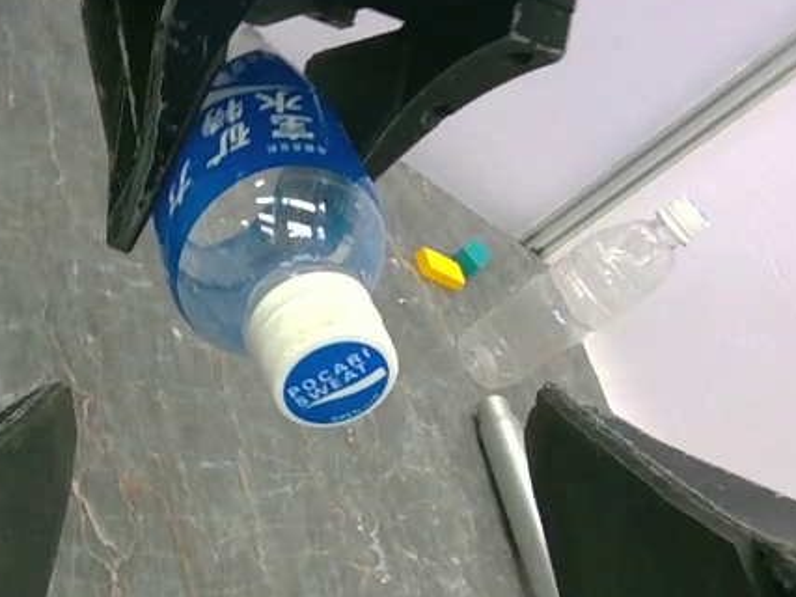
From a fixed spot the same distance from both, which of the white cap @ (321, 349) or the bottle @ (606, 275) would need less zoom to fill the frame? -> The bottle.
In the sentence 'the white cap @ (321, 349) is ___ than the bottle @ (606, 275)', which word makes the sentence false, smaller or bigger? -> Bigger.
After a horizontal flip of the image, would the bottle @ (606, 275) sit on the right side of the white cap @ (321, 349)? -> No.
To line the white cap @ (321, 349) up vertically with the bottle @ (606, 275) in the picture, must the white cap @ (321, 349) slide to the left? -> No.
In a depth map where nearer surfaces are rendered brighter, which of the white cap @ (321, 349) or the bottle @ (606, 275) would appear brighter? -> The white cap.
